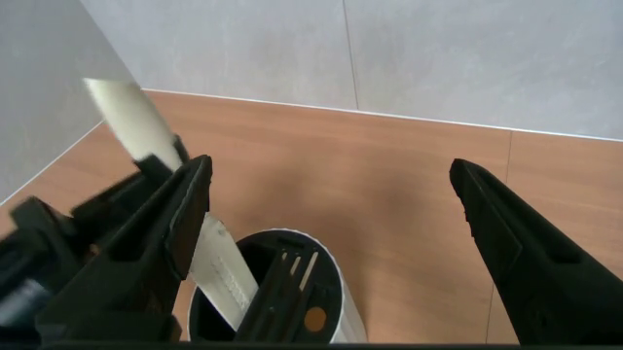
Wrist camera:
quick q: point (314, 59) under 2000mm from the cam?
Yes.
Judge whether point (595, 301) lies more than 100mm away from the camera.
No.
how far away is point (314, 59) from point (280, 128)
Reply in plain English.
In the real scene, point (280, 128) and point (314, 59) are separated by 163mm, point to point.
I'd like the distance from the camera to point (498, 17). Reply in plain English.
From the viewpoint of this photo, point (498, 17) is 446mm away.
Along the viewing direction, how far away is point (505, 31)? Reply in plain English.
The depth of point (505, 31) is 455mm.
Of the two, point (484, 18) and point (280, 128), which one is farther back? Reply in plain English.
Of point (484, 18) and point (280, 128), the more remote from the camera is point (280, 128).
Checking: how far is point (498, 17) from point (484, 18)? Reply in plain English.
Point (498, 17) and point (484, 18) sit about 18mm from each other.
